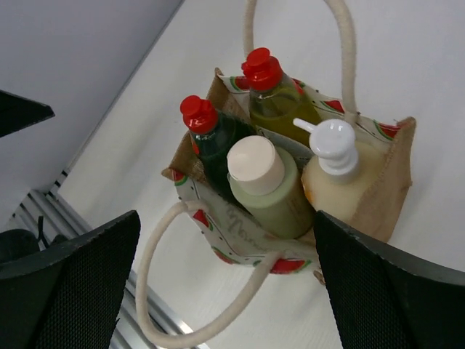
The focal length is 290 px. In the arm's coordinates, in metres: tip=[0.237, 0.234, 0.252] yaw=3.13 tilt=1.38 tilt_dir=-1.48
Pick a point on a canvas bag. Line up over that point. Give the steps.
Canvas bag: pixel (237, 240)
Going straight down, the gripper lands at: (288, 256)
Error right in the image ≈ -0.060 m
Error up in the image ≈ 0.029 m
Image right, in the arm's axes = (cos(yaw), sin(yaw)) = (cos(3.13), sin(3.13)) = (-1.000, 0.012)
Image up, in the arm's axes = (-sin(yaw), cos(yaw)) = (-0.012, -1.000)
Move = error right × image right + error up × image up = -0.060 × (-1.000, 0.012) + 0.029 × (-0.012, -1.000) = (0.060, -0.030) m
Target = tip + move = (0.237, 0.234) + (0.060, -0.030) = (0.297, 0.204) m
Distance to move = √(0.060² + (-0.030)²) = 0.067 m
Lined up already (within 0.02 m)? 0.067 ≥ 0.02, so no
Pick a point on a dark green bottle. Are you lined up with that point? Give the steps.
Dark green bottle: pixel (215, 130)
Going straight down, the gripper lands at: (288, 256)
Error right in the image ≈ -0.041 m
Error up in the image ≈ 0.108 m
Image right, in the arm's axes = (cos(yaw), sin(yaw)) = (cos(3.13), sin(3.13)) = (-1.000, 0.012)
Image up, in the arm's axes = (-sin(yaw), cos(yaw)) = (-0.012, -1.000)
Move = error right × image right + error up × image up = -0.041 × (-1.000, 0.012) + 0.108 × (-0.012, -1.000) = (0.040, -0.108) m
Target = tip + move = (0.237, 0.234) + (0.040, -0.108) = (0.277, 0.126) m
Distance to move = √(0.040² + (-0.108)²) = 0.115 m
Lined up (within 0.02 m)? 0.115 ≥ 0.02, so no
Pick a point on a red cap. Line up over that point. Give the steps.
Red cap: pixel (262, 69)
Going straight down, the gripper lands at: (288, 256)
Error right in the image ≈ 0.015 m (as if seen from straight overhead; perspective puts the point's pixel left of the landing spot)
Error up in the image ≈ 0.131 m
Image right, in the arm's axes = (cos(yaw), sin(yaw)) = (cos(3.13), sin(3.13)) = (-1.000, 0.012)
Image up, in the arm's axes = (-sin(yaw), cos(yaw)) = (-0.012, -1.000)
Move = error right × image right + error up × image up = 0.015 × (-1.000, 0.012) + 0.131 × (-0.012, -1.000) = (-0.017, -0.131) m
Target = tip + move = (0.237, 0.234) + (-0.017, -0.131) = (0.220, 0.103) m
Distance to move = √((-0.017)² + (-0.131)²) = 0.132 m
Lined up already (within 0.02 m)? 0.132 ≥ 0.02, so no
